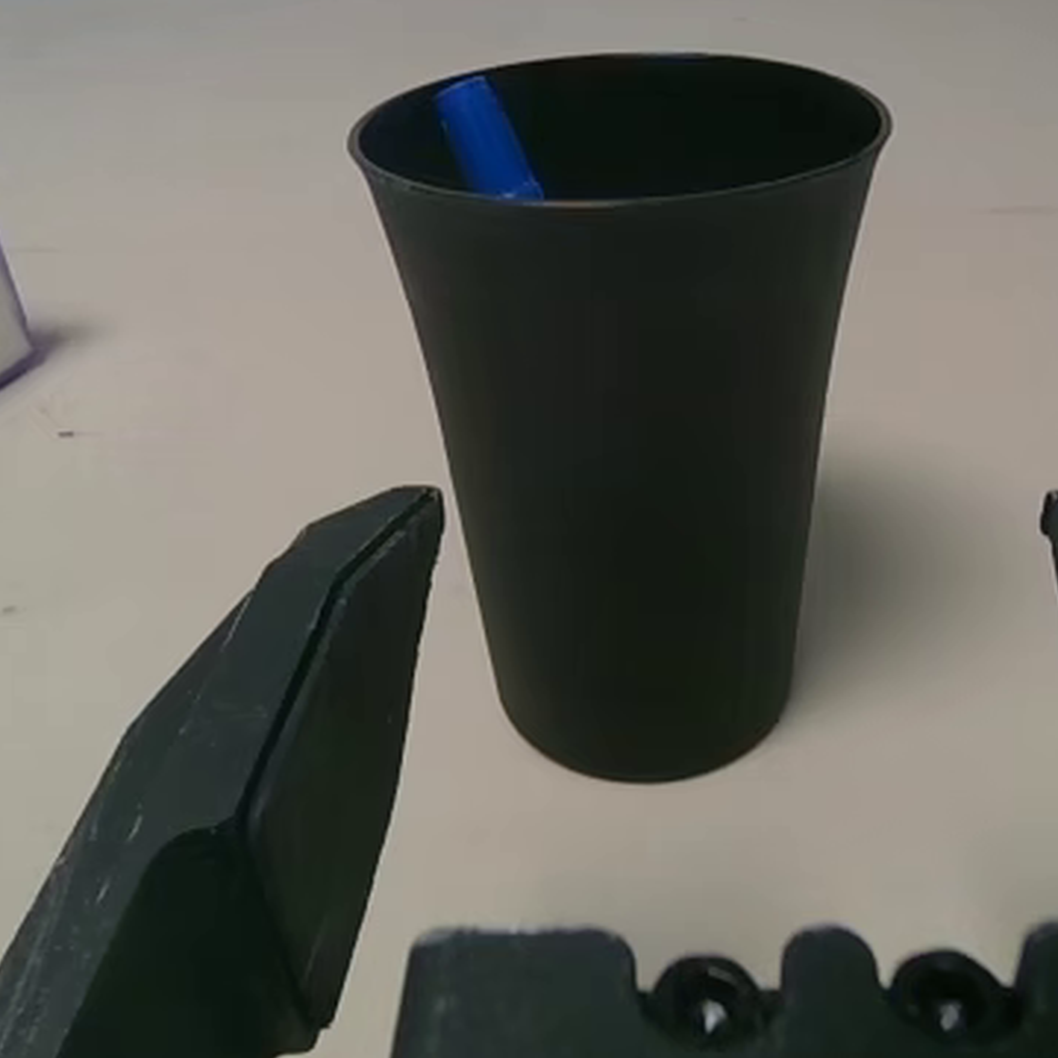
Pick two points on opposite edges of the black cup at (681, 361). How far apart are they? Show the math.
Actual span ≈ 13.1 cm
Edge pixels: (598, 56), (779, 719)
Apparent span = √((779 − 598)² + (719 − 56)²) = 687 px
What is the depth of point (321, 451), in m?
0.32
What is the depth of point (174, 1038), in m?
0.07
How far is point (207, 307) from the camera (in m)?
0.41
